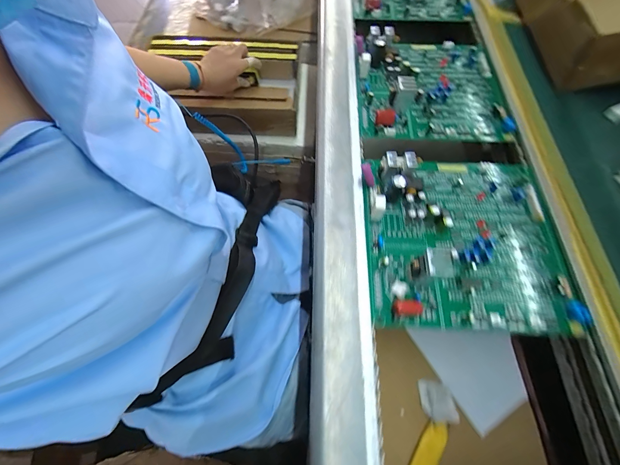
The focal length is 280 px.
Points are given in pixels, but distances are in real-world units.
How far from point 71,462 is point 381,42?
1131mm

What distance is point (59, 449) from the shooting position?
709 millimetres

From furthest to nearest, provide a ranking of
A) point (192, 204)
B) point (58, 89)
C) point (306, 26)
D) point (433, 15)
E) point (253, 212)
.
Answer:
point (306, 26) > point (433, 15) > point (253, 212) > point (192, 204) > point (58, 89)

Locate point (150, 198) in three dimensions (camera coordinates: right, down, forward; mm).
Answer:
(-108, -23, 189)

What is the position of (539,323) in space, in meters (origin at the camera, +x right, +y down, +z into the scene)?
(0.197, 0.078, 0.239)

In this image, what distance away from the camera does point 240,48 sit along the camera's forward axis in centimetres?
59.9

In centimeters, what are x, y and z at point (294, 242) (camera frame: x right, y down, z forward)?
(-2.3, 1.5, 42.1)

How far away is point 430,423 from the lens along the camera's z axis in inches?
11.36

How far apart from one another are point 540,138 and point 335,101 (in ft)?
0.783

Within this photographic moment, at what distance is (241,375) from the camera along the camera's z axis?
1.017ft

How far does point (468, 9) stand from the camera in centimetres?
44.4

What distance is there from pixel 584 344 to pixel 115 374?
381 mm

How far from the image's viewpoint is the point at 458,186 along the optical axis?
30.3cm

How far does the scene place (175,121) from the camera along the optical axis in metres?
0.233

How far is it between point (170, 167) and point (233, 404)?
0.254m

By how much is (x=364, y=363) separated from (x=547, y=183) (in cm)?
27.4

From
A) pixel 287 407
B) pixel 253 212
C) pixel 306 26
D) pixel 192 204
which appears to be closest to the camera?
pixel 192 204

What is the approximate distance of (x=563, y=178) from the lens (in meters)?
0.296

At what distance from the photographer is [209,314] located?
283 mm

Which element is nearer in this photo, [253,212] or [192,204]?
[192,204]

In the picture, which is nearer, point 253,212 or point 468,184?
point 468,184

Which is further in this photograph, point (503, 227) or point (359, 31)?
point (359, 31)

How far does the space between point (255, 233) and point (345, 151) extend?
0.163 metres
